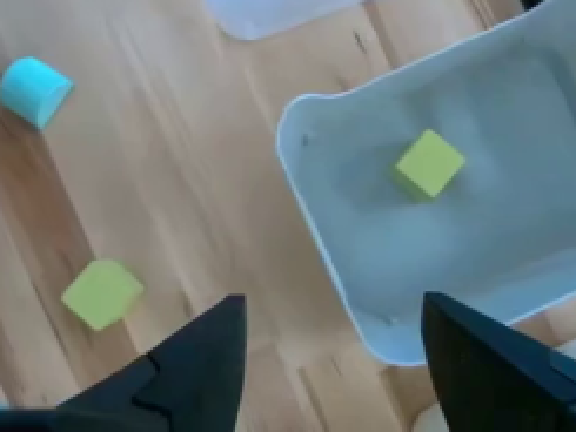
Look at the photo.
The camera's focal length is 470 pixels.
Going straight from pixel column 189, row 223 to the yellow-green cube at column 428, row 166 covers 15.2 centimetres.
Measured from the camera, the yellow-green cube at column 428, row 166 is 27.3 centimetres away.
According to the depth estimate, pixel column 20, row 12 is 31.0 centimetres from the camera.
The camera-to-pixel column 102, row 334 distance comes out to 29.8 centimetres.
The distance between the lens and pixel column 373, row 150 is 30.2 centimetres.
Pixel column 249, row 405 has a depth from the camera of 29.6 centimetres.
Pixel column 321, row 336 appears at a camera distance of 29.9 centimetres.
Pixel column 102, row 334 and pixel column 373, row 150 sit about 21.0 centimetres from each other.
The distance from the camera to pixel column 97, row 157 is 30.5 centimetres.
